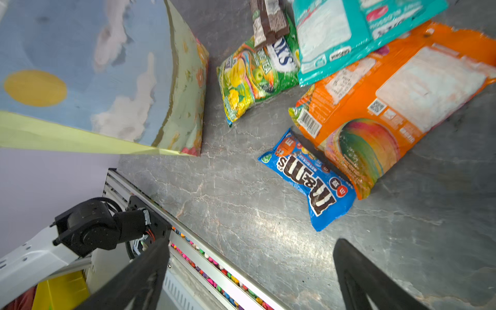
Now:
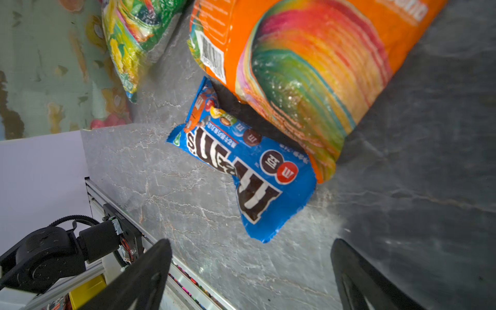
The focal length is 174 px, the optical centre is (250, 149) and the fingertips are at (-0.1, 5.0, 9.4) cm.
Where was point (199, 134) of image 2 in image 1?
[291, 160]
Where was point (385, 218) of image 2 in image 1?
[390, 225]
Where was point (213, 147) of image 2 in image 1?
[302, 168]
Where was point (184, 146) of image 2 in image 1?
[273, 164]
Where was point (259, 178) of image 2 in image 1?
[328, 190]
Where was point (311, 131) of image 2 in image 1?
[363, 172]
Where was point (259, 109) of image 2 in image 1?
[332, 155]
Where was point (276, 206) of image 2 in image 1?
[331, 208]
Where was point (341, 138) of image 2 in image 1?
[376, 179]
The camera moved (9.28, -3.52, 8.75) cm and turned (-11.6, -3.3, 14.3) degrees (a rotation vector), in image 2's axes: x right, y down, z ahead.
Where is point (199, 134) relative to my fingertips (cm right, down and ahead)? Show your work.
In image 1: (291, 160)
Lens distortion: small
With the camera's turn undone = (291, 160) rotated by (11.6, 3.3, -14.3) degrees = (299, 113)
Disparity in x = 299 − 199 = 100 px
Pixels from centre = 299 − 250 = 49 px
Depth = (focal length × move right − pixels from centre × move ahead) ÷ disparity = (174 × 9.28 − 49 × 8.75) ÷ 100 = (1614.72 − 428.75) ÷ 100 = 1185.97 ÷ 100 = 11.9 cm
Right of the camera = (x − centre x) × depth ÷ focal length = (199 − 250) × 11.9 ÷ 174 = -3.5 cm
Down from the camera = (y − centre y) × depth ÷ focal length = (134 − 149) × 11.9 ÷ 174 = -1.0 cm
From the fingertips = (right, down, depth) − fingertips = (-3.5, -1.0, 11.9) − (-0.1, 5.0, 9.4) = (-3.4, -6.0, 2.5) cm
Would closing now pinch that exact spot? no
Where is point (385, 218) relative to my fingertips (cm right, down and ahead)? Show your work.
In image 1: (390, 225)
Lens distortion: small, but non-square pixels can throw off triangulation
Estimated depth ≈ 8.9 cm
Right of the camera ≈ 6.9 cm
Down from the camera ≈ 3.3 cm
From the fingertips = (right, down, depth) − fingertips = (6.9, 3.3, 8.9) − (-0.1, 5.0, 9.4) = (7.0, -1.7, -0.5) cm
Would closing now pinch that exact spot? no
